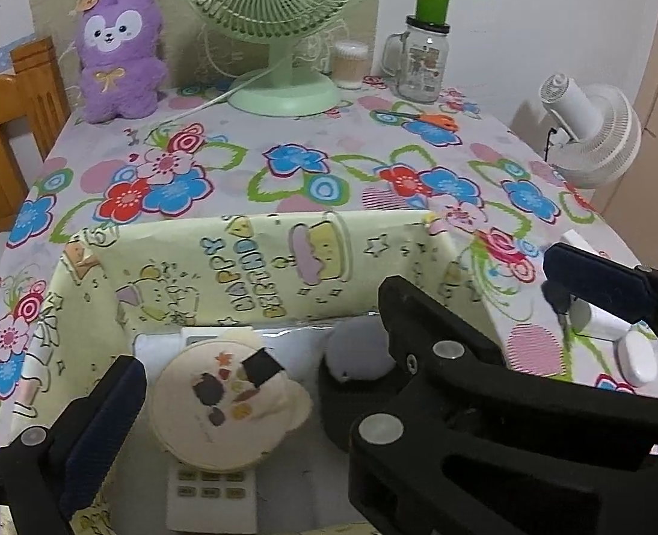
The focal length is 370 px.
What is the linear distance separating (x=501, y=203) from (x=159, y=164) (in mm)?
382

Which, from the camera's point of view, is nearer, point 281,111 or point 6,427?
point 6,427

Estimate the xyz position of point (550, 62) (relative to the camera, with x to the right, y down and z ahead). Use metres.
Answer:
(0.587, -0.510, 0.717)

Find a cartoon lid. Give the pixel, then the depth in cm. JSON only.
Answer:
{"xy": [221, 403], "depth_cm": 16.7}

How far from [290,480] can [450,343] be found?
0.143 m

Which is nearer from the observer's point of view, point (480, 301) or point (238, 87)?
point (480, 301)

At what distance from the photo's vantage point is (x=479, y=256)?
0.317 m

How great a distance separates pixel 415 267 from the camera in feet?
0.662

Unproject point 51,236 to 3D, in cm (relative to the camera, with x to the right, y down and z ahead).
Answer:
(-26.1, -2.8, 27.7)

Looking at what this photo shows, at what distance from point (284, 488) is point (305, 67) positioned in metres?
0.630

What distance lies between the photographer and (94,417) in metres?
0.072

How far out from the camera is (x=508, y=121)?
0.828 meters

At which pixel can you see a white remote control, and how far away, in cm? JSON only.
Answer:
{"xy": [215, 499], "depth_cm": 14.3}

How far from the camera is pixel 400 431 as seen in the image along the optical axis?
57 millimetres

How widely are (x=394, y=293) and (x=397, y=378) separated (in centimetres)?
10.5

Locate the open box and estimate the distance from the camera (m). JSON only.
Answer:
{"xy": [257, 259], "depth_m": 0.186}

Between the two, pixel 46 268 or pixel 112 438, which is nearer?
pixel 112 438

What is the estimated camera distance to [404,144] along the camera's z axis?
1.457 ft

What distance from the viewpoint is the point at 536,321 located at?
0.275 meters

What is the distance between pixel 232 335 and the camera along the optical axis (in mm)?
196
